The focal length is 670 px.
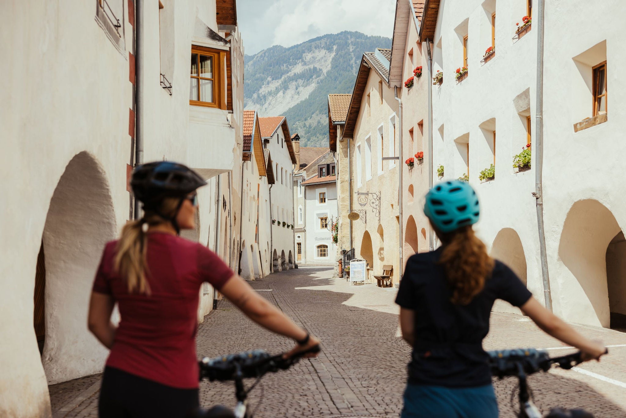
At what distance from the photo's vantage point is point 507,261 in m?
16.0

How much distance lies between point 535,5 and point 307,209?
166 ft

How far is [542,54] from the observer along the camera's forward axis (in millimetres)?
12820

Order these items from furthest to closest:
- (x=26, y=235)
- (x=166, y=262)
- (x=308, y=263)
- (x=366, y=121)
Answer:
(x=308, y=263), (x=366, y=121), (x=26, y=235), (x=166, y=262)

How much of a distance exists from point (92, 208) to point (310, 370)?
336cm

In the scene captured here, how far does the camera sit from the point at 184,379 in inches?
91.1

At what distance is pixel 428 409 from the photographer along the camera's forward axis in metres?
2.41

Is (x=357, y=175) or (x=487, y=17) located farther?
(x=357, y=175)

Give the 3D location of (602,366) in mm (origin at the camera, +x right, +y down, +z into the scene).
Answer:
(3605, 1961, 8344)

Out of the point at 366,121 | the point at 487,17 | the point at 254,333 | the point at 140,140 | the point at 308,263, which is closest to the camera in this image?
the point at 140,140

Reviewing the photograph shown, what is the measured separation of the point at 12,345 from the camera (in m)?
5.01

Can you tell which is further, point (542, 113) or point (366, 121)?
point (366, 121)

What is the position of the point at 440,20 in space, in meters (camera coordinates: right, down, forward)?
(3.73, -5.51, 19.58)

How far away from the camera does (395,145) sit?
26.0 m

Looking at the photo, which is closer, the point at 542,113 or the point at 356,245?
the point at 542,113

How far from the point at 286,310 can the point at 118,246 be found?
47.5 ft

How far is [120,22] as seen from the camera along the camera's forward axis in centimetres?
845

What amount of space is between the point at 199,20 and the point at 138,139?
18.2ft

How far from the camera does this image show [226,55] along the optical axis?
13664 mm

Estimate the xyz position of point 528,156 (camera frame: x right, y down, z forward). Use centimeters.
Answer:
(439, -107, 1362)

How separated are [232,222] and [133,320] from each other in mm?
24039

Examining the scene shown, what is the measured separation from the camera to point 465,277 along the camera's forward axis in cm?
239

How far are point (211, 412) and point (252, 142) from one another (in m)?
31.2
